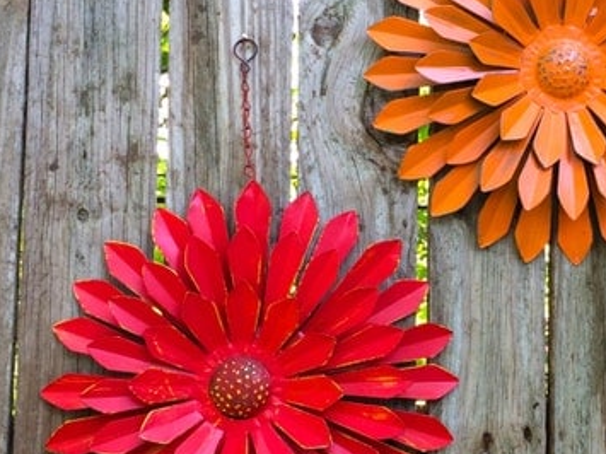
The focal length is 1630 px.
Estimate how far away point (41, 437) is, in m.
1.53
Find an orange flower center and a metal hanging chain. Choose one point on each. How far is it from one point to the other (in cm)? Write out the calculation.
Orange flower center: at (560, 64), depth ≈ 153.4 cm
Metal hanging chain: at (244, 67), depth ≈ 156.0 cm
Gap in the image plane ≈ 30.0 cm
Depth gap = 156.0 − 153.4 = 2.6 cm
Total distance = √(gap in the image plane² + depth gap²) = √(30.0² + 2.6²) = 30.1 cm
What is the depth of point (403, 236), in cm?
156.6
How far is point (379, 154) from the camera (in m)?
1.57
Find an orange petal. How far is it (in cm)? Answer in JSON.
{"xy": [407, 36], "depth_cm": 154.5}
